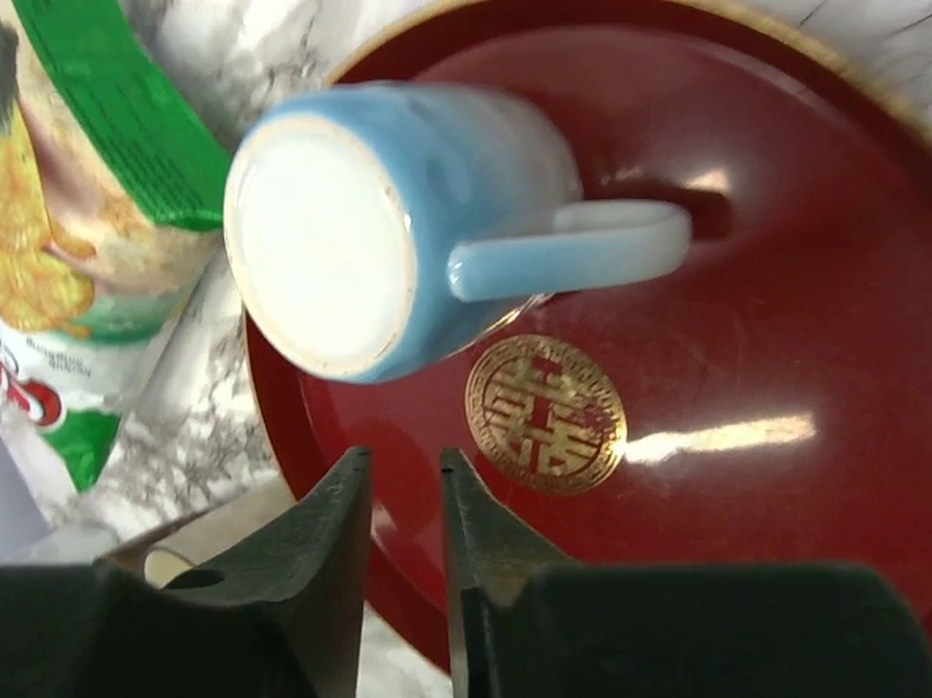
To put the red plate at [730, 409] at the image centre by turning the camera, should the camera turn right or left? right
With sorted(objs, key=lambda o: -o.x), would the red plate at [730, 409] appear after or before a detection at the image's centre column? before
